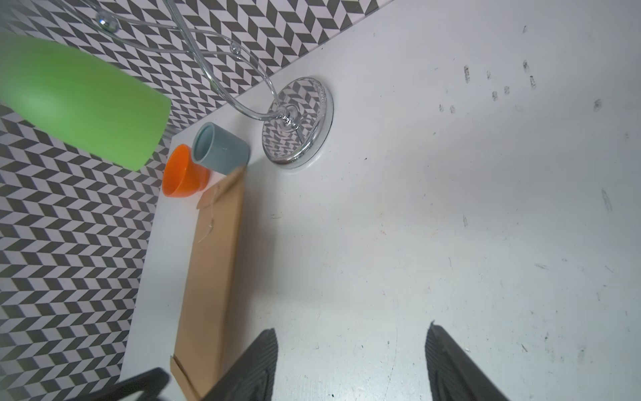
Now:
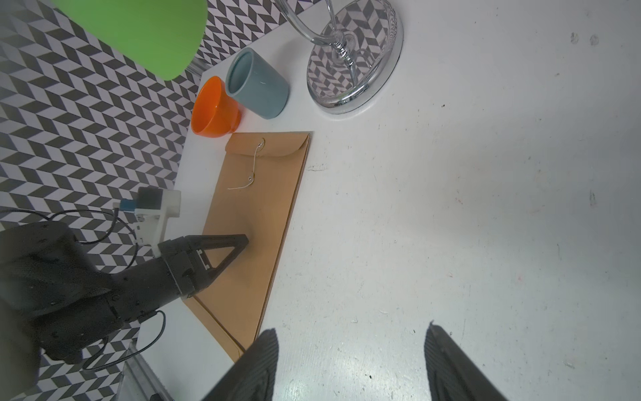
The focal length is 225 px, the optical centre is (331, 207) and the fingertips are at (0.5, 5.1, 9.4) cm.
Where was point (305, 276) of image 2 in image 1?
[273, 314]
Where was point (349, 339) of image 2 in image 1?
[313, 365]
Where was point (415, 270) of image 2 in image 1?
[358, 293]
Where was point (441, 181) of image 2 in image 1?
[369, 217]
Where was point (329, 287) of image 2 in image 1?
[294, 320]
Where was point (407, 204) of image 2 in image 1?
[347, 239]
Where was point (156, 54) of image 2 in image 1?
[124, 145]
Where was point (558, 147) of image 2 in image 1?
[442, 185]
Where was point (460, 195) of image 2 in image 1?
[383, 227]
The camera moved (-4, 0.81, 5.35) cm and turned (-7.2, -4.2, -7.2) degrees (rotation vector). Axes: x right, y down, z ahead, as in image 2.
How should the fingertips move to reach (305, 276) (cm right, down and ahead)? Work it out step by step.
In image 1: (273, 314)
Lens distortion: small
Without the rotation = (273, 314) rotated by (7.2, 4.2, 7.2) degrees = (282, 273)
Disparity in x = 282 - 305 = -23 px
Pixels from centre = 282 - 331 = -49 px
Depth = (focal length * move right - pixels from centre * move ahead) / disparity = (225 * (-4) - (-49) * 5.35) / (-23) = (-900 - (-262.15)) / (-23) = -637.85 / (-23) = 27.7 cm
Right of the camera ~ -3.3 cm
Down from the camera ~ 8.0 cm
From the fingertips = (right, down, depth) - fingertips = (-3.3, 8.0, 27.7) - (0.5, 5.1, 9.4) = (-3.8, 2.9, 18.3) cm
Between the fingers? no
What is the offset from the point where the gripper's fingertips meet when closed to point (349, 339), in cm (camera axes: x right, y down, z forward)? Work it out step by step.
In image 1: (313, 365)
Lens distortion: small
Without the rotation = (313, 365) rotated by (7.2, 4.2, 7.2) degrees = (314, 323)
Disparity in x = 314 - 349 = -35 px
Pixels from centre = 314 - 331 = -17 px
Depth = (focal length * move right - pixels from centre * move ahead) / disparity = (225 * (-4) - (-17) * 5.35) / (-35) = (-900 - (-90.95)) / (-35) = -809.05 / (-35) = 23.1 cm
Right of the camera ~ 1.7 cm
Down from the camera ~ 12.6 cm
From the fingertips = (right, down, depth) - fingertips = (1.7, 12.6, 23.1) - (0.5, 5.1, 9.4) = (1.2, 7.5, 13.7) cm
Between the fingers? no
